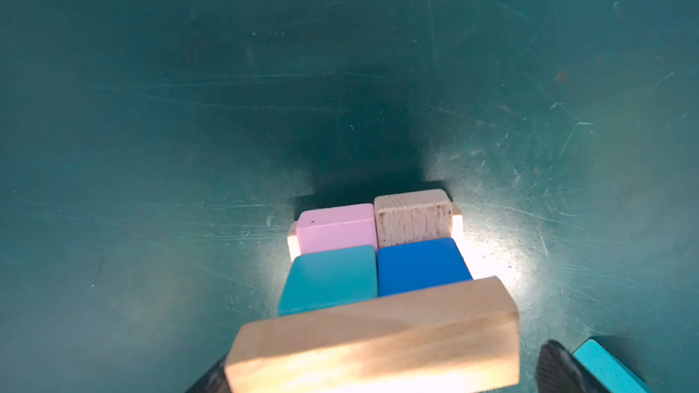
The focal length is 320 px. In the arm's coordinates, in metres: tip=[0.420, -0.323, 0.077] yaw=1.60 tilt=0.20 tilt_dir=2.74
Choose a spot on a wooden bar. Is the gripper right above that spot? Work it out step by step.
Wooden bar: at (375, 353)
Going straight down, the gripper lands at: (392, 357)
Error right in the picture ≈ -0.006 m
Error up in the picture ≈ 0.010 m
Picture right, in the arm's axes = (cos(yaw), sin(yaw)) = (cos(1.60), sin(1.60)) = (-0.029, 1.000)
Picture up, in the arm's axes = (-sin(yaw), cos(yaw)) = (-1.000, -0.029)
Move = error right × picture right + error up × picture up = -0.006 × (-0.029, 1.000) + 0.010 × (-1.000, -0.029) = (-0.010, -0.006) m
Target = tip + move = (0.420, -0.323) + (-0.010, -0.006) = (0.410, -0.329) m
Distance to move = √((-0.010)² + (-0.006)²) = 0.012 m
Lined up (within 0.02 m)? 0.012 < 0.02, so yes
